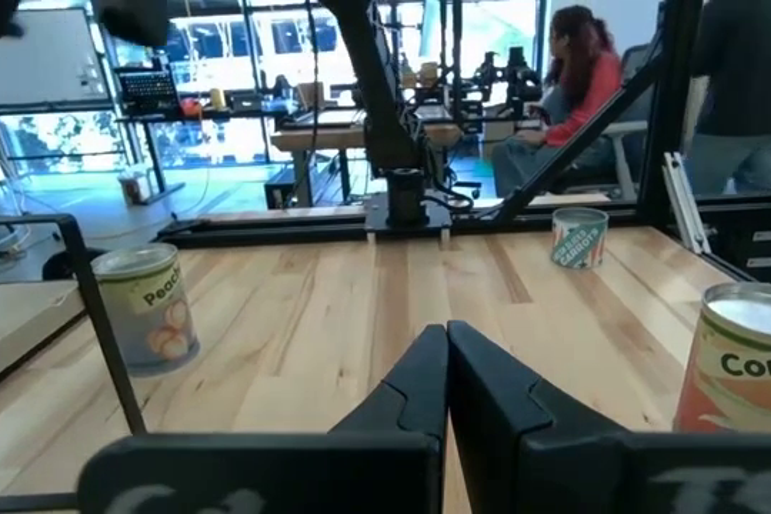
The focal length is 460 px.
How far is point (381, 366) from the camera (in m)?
0.400
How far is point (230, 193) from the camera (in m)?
3.719
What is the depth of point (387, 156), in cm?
61.5
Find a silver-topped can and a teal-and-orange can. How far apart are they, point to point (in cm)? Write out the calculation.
Silver-topped can: at (140, 276), depth ~ 36.9 cm
Teal-and-orange can: at (577, 222), depth ~ 55.6 cm
Gap in the image plane ~ 42.6 cm
Depth gap = 55.6 - 36.9 = 18.7 cm
Distance = sqrt(gap in the image plane**2 + depth gap**2) = sqrt(42.6**2 + 18.7**2) = 46.5 cm
